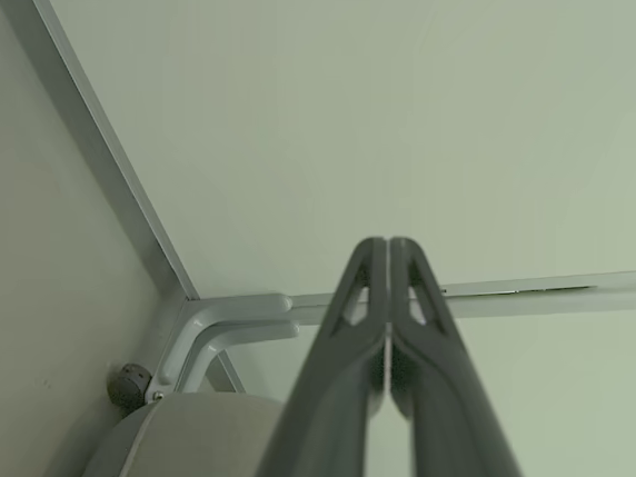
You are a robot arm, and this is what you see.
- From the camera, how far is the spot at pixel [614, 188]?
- The spot at pixel [614, 188] has a depth from the camera of 0.686 meters.
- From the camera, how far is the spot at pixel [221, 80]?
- The spot at pixel [221, 80] has a depth from the camera of 0.663 meters.
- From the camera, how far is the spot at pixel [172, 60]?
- The spot at pixel [172, 60] has a depth from the camera of 0.655 meters.
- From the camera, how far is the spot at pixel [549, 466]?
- The spot at pixel [549, 466] has a depth from the camera of 1.119 meters.
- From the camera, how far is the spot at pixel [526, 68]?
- The spot at pixel [526, 68] has a depth from the camera of 0.601 meters.
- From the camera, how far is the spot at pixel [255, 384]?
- The spot at pixel [255, 384] has a depth from the camera of 1.043 meters.
